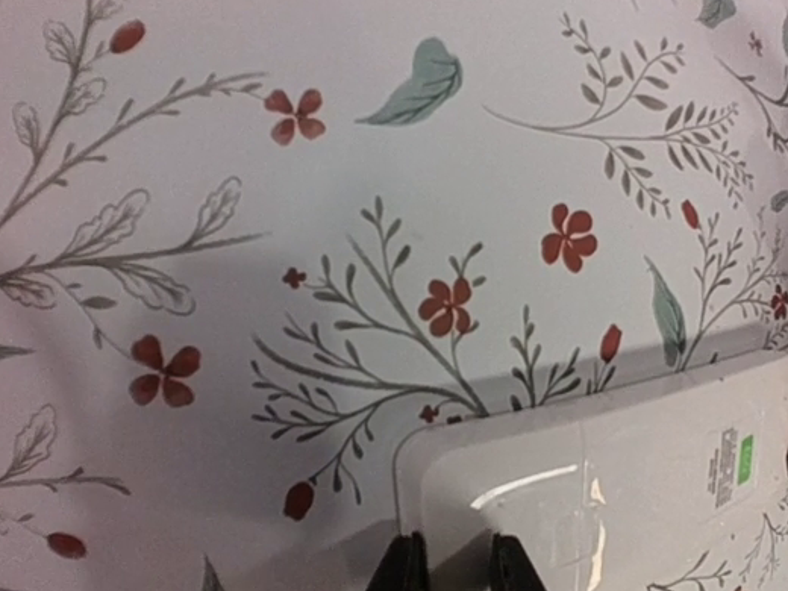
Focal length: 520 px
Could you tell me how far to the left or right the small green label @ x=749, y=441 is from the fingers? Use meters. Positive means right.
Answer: 0.085
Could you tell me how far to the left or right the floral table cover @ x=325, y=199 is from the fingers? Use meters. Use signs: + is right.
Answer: -0.026
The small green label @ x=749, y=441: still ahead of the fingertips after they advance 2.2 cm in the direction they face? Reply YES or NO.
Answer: YES
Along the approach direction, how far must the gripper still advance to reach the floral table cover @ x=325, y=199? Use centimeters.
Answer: 3.3
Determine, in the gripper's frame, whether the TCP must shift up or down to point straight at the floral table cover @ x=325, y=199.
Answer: up
